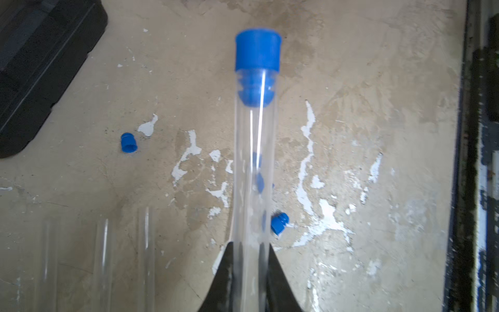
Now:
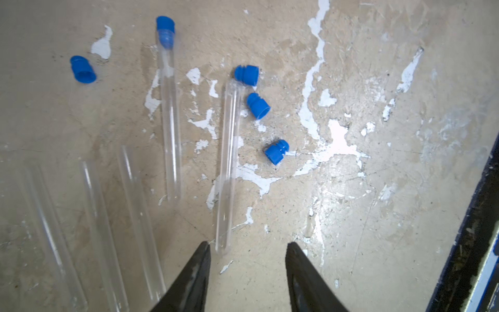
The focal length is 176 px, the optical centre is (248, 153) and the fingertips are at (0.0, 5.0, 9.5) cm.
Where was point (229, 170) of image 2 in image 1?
[242, 238]
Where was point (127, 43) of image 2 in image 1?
[167, 127]
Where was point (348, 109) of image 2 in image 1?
[334, 192]
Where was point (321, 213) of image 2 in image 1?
[318, 286]
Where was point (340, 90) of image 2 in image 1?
[326, 176]
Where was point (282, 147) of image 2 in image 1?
[283, 219]
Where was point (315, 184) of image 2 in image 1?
[312, 256]
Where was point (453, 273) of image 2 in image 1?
out of view
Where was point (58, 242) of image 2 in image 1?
[49, 306]
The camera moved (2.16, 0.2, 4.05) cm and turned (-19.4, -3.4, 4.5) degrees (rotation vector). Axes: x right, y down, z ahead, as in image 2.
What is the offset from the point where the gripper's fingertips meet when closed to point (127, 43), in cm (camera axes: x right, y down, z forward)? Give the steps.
Same point in image 1: (167, 127)
Lens distortion: small
Corrected for the turn = (167, 127) rotated by (19.4, 3.4, -4.5) degrees = (167, 69)
Disparity in x = 167 - 127 = 40 px
Pixels from centre = 167 - 248 = -81 px
Depth = (focal length * move right - pixels from centre * move ahead) / disparity = (176 * 2.16 - (-81) * 4.05) / 40 = (380.16 - (-328.05)) / 40 = 708.21 / 40 = 17.7 cm
Right of the camera: about -12.3 cm
Down from the camera: about -10.5 cm
From the fingertips = (right, down, depth) - fingertips = (-12.3, -10.5, 17.7) - (0.0, 5.0, 9.5) = (-12.3, -15.5, 8.2) cm
Between the fingers? no
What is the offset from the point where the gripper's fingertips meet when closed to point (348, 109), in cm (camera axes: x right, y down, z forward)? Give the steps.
Same point in image 1: (334, 192)
Lens distortion: small, but non-square pixels can throw off triangulation
Depth: about 16.3 cm
Right of the camera: about 9.3 cm
Down from the camera: about -3.9 cm
From the fingertips = (right, down, depth) - fingertips = (9.3, -3.9, 16.3) - (0.0, 5.0, 9.5) = (9.3, -8.9, 6.8) cm
Between the fingers? no
